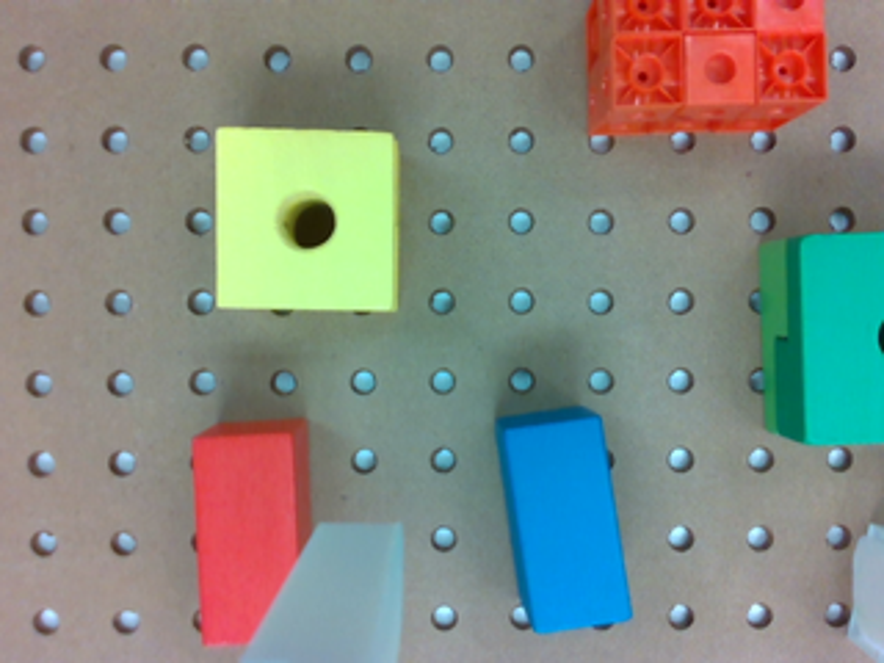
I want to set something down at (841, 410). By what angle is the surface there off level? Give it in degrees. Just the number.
0
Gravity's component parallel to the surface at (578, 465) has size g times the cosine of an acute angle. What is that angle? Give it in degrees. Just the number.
88
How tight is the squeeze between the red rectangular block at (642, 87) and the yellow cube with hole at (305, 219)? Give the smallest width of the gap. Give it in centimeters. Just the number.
5.9
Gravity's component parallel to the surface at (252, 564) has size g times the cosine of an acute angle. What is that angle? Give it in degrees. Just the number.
88
